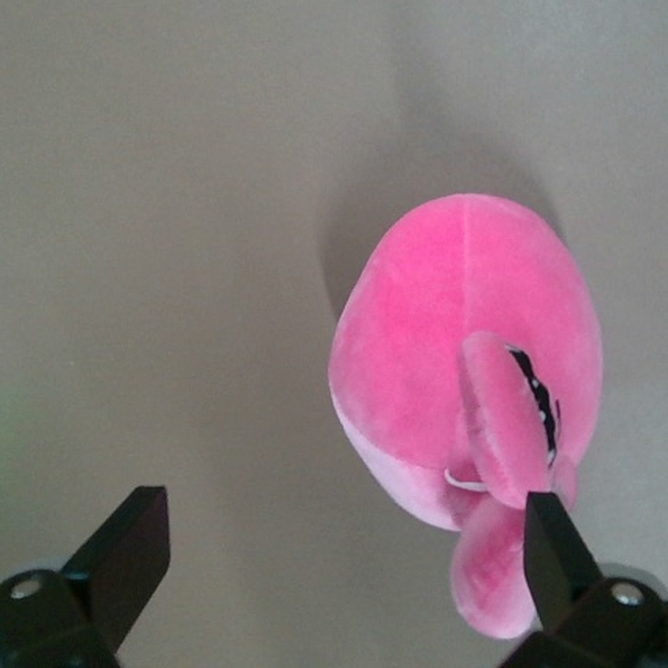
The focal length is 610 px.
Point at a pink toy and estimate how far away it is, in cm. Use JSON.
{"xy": [465, 364], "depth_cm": 21.6}
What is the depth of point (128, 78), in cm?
39.3
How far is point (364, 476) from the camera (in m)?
0.437
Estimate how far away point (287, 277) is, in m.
0.407
